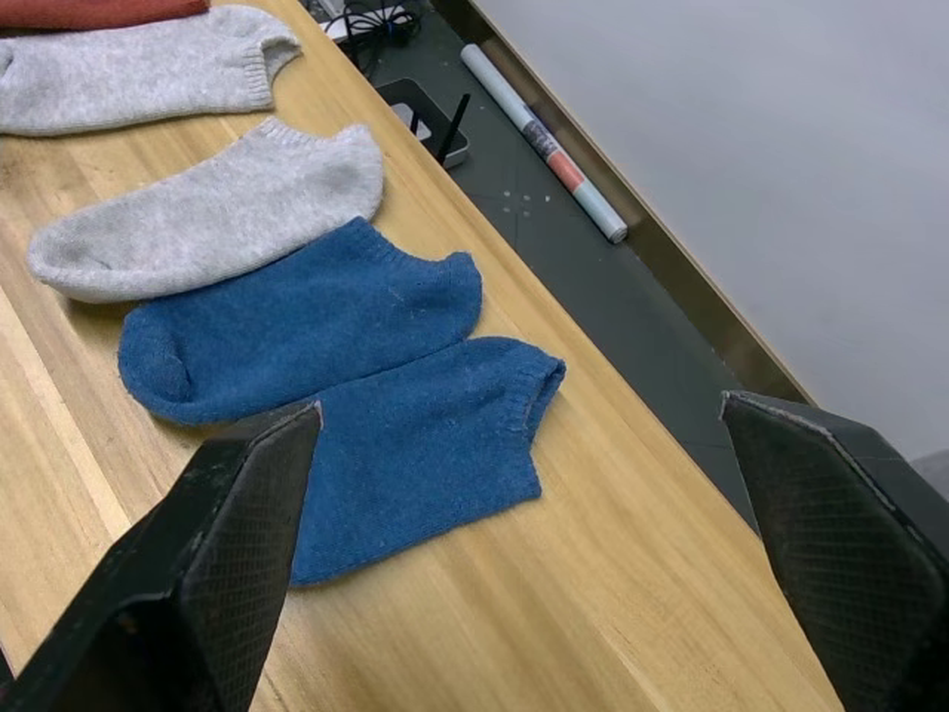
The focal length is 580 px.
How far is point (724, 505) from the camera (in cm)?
28.9
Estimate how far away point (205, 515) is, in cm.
6.4
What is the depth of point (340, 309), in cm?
29.8
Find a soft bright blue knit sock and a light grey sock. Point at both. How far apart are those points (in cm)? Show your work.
Soft bright blue knit sock: pixel (350, 307), depth: about 30.0 cm
Light grey sock: pixel (282, 186), depth: about 33.2 cm
Difference across the image: about 8.7 cm
Depth difference = 33.2 - 30.0 = 3.2 cm
Total distance = sqrt(difference across the image^2 + depth difference^2) = sqrt(8.7^2 + 3.2^2) = 9.3 cm
